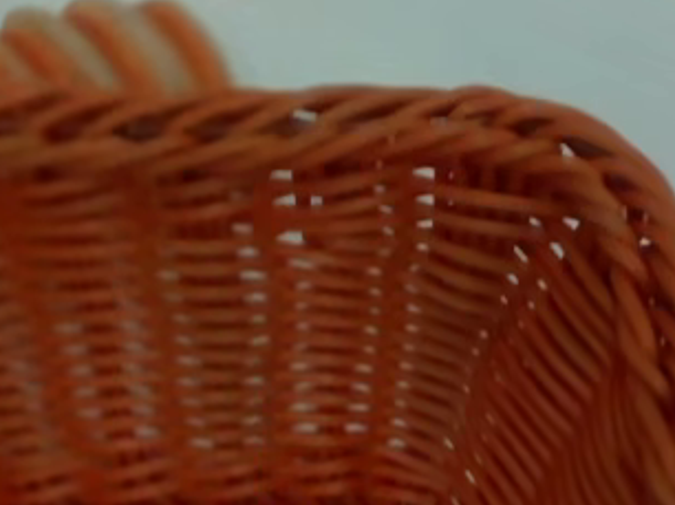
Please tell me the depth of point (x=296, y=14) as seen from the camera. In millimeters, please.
403 mm.
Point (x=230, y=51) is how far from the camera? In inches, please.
15.3 in.
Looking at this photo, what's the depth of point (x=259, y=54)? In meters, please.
0.391 m.
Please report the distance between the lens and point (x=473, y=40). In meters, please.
0.415 m.
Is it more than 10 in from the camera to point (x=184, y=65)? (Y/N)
Y.
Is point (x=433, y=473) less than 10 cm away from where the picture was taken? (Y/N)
N.
